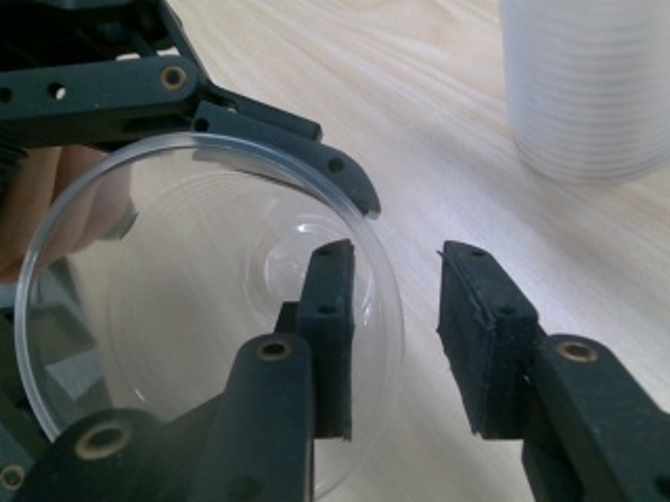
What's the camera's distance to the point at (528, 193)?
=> about 18.2 cm
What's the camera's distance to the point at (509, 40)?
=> about 14.9 cm
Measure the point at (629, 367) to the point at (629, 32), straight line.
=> about 10.1 cm
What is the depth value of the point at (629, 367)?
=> about 14.2 cm
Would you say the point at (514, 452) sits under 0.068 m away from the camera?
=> no
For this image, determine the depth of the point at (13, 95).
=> about 9.1 cm
